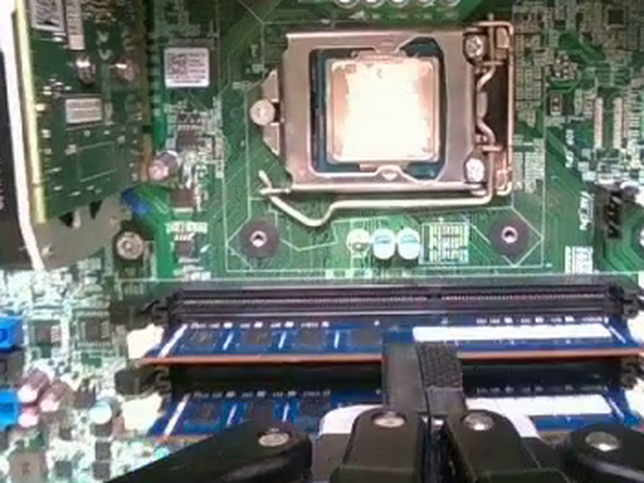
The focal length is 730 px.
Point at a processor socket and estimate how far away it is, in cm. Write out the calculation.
Location: (378, 112)
Edges: (262, 130), (511, 117)
Size in pixels = √((511 − 262)² + (130 − 117)²) = 249 px
Physical size ≈ 7.3 cm
Depth = focal length × physical size / size in pixels = 730 × 7.3 / 249 = 21.4 cm
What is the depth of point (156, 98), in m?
0.214
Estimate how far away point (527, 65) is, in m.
0.212
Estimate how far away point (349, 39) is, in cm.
20.8
